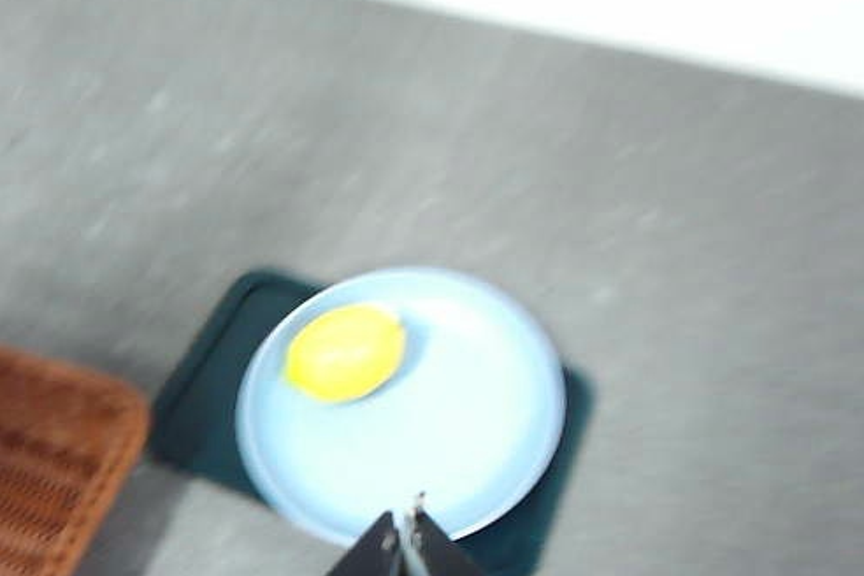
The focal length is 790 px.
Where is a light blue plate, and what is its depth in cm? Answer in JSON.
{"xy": [462, 429], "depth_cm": 50.4}
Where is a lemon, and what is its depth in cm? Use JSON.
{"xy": [348, 350], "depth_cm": 47.9}
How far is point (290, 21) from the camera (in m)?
0.736
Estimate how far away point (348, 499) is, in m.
0.483
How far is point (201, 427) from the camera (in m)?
0.516
